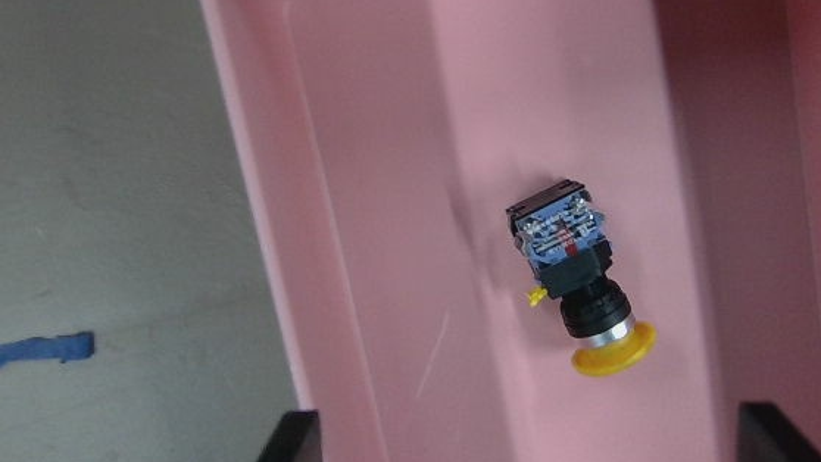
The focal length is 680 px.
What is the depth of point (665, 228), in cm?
31.4
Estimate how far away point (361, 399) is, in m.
0.293
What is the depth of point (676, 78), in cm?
30.5
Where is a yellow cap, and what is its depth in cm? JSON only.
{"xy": [603, 361], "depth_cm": 28.4}
